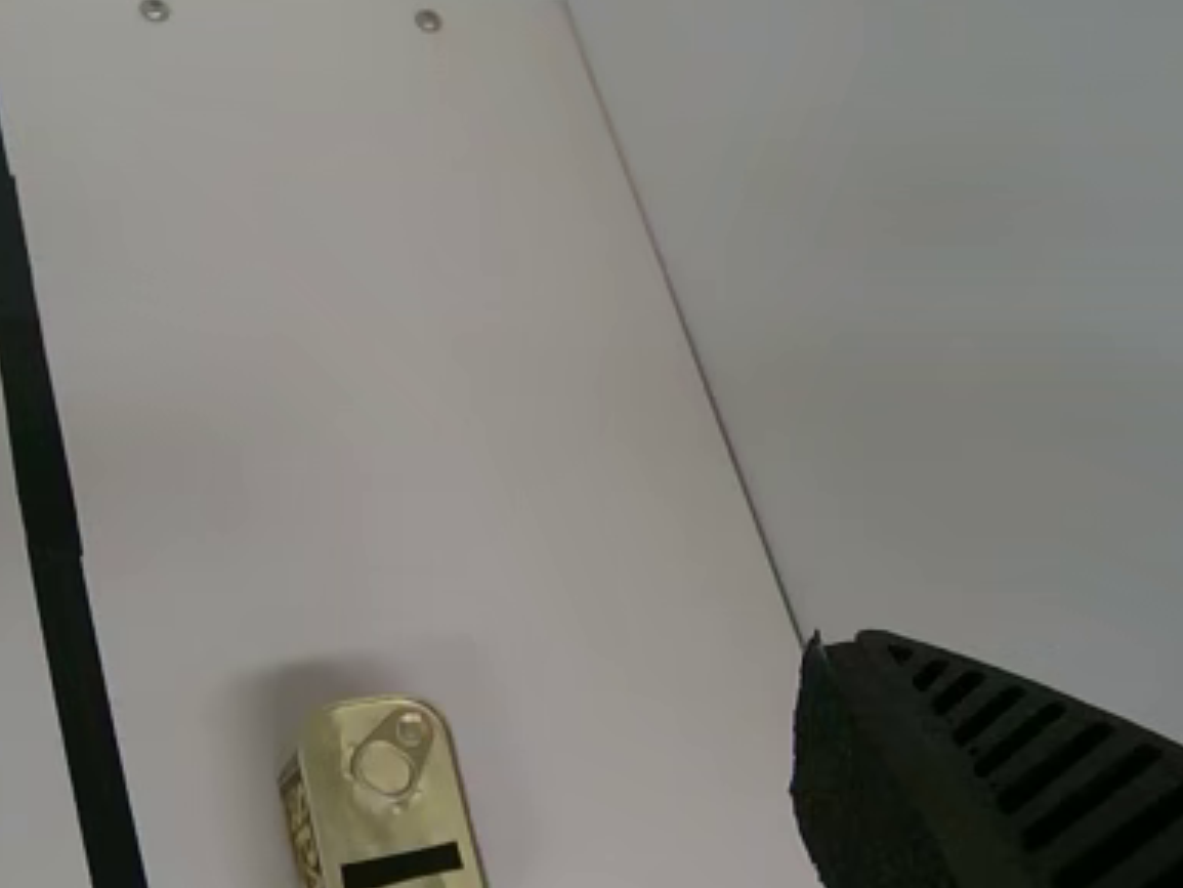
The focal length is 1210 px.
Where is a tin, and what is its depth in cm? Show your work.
Pixel: (370, 785)
Edge pixels: (295, 867), (471, 825)
Span in the image = sqrt((471 - 295)^2 + (867 - 825)^2) = 181 px
True span ≈ 6.3 cm
Distance from the camera = focal length * true span / span in the image = 1210 * 6.3 / 181 = 42.1 cm
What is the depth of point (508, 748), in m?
0.485
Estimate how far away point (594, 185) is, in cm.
61.6
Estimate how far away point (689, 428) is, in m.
0.576
